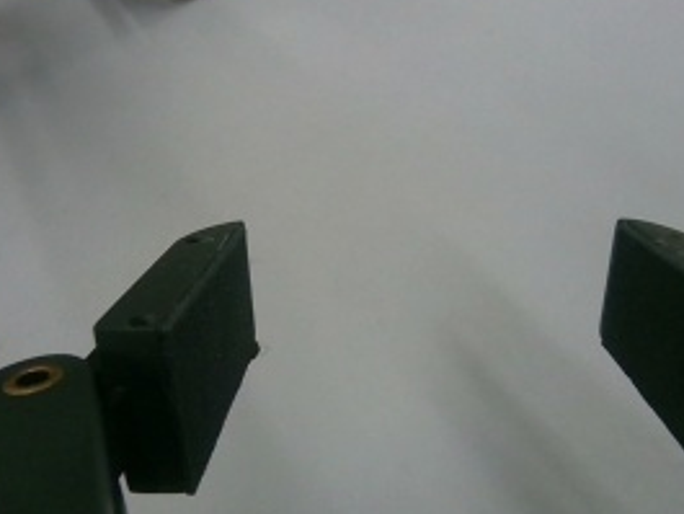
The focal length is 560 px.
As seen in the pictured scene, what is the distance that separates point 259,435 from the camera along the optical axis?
0.174m

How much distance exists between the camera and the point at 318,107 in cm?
25.4

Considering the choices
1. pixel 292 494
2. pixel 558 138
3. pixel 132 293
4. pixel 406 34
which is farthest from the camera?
pixel 406 34

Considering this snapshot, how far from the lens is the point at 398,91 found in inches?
9.62

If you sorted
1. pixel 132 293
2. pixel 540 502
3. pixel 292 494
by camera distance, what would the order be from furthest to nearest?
pixel 292 494, pixel 540 502, pixel 132 293

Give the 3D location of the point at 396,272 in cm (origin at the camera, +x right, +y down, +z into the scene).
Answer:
(1.9, 0.5, 19.2)

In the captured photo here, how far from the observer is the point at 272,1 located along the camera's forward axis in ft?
1.040

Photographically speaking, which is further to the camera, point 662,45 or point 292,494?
point 662,45

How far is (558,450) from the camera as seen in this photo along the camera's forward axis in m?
0.143

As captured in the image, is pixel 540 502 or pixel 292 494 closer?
pixel 540 502

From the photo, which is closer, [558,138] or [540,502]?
[540,502]

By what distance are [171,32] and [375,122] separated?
0.159 metres

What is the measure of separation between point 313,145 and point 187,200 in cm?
5.9

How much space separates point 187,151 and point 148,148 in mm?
23

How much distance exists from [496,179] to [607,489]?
110 millimetres

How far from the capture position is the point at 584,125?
7.97 inches

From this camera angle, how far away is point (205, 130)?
0.269 m

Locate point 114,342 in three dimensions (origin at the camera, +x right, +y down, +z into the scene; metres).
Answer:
(-0.028, 0.011, 0.072)

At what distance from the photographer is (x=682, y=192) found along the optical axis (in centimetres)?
17.4

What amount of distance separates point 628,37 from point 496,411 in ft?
0.545

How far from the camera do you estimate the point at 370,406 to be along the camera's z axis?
16.7cm

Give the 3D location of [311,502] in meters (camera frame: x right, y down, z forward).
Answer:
(-0.008, 0.069, 0.157)

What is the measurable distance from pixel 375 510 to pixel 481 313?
0.066 m
